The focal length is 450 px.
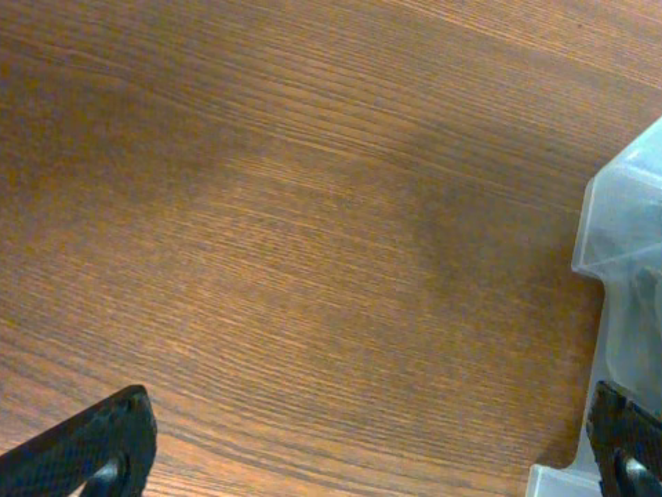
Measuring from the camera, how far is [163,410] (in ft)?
0.70

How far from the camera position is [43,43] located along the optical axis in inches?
10.03

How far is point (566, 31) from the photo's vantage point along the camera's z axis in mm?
270

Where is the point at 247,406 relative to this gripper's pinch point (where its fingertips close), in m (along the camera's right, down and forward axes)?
(-0.047, 0.040, 0.119)

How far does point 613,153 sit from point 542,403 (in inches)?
5.99

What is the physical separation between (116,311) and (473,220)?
186 millimetres

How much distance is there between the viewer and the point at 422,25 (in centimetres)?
26.6

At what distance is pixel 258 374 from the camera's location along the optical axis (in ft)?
0.71

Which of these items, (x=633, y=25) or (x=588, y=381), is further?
(x=633, y=25)

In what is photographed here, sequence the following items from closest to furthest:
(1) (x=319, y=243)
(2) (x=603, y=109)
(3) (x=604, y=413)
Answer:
(3) (x=604, y=413) → (1) (x=319, y=243) → (2) (x=603, y=109)

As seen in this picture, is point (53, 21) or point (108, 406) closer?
point (108, 406)

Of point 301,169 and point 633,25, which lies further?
point 633,25

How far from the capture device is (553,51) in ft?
0.87

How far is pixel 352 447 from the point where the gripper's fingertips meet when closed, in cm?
13.1

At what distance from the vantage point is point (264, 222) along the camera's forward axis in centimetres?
23.5

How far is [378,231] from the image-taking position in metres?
0.23

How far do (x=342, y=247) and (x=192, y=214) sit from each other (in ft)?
0.26

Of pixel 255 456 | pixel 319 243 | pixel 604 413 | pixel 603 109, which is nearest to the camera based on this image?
pixel 604 413

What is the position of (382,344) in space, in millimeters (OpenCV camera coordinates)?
(26, 48, 222)

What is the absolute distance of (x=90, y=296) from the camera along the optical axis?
22.4cm

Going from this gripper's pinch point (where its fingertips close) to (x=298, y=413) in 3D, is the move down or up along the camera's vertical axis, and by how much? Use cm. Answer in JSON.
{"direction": "down", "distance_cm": 4.4}

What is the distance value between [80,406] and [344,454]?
0.399 ft

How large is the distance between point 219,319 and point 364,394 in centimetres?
7.9

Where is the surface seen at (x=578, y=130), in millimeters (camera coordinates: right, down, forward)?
(148, -71, 253)

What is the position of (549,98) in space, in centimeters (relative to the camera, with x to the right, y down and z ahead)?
(13.2, -9.0, 25.8)

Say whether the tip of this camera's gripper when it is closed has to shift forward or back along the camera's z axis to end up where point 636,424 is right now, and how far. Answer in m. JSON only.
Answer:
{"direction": "back", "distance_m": 0.021}

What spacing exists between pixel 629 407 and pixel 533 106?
22.3 centimetres
